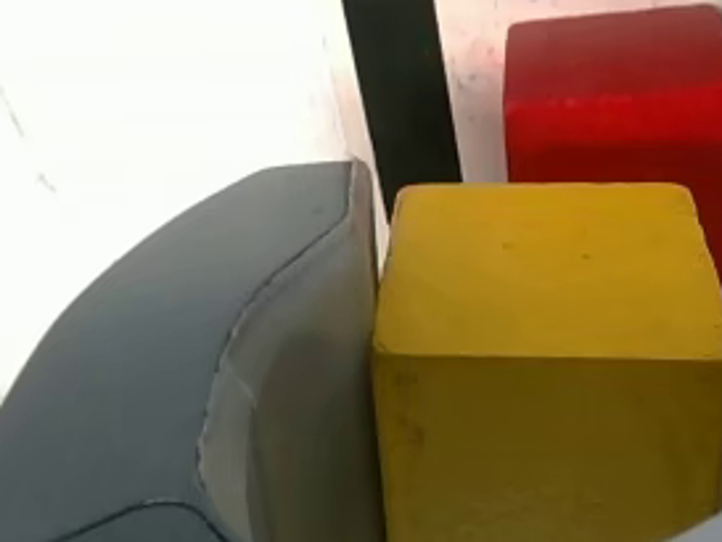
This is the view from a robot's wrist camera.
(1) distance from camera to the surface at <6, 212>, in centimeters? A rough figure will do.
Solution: 24 cm
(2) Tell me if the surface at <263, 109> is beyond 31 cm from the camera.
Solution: no
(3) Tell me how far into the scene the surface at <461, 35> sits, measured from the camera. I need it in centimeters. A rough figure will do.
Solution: 20 cm
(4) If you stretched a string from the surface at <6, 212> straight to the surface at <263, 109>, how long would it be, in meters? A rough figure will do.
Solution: 0.07 m
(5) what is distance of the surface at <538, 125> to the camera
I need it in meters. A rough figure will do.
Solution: 0.16 m
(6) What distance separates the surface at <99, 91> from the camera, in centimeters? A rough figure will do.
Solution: 22 cm
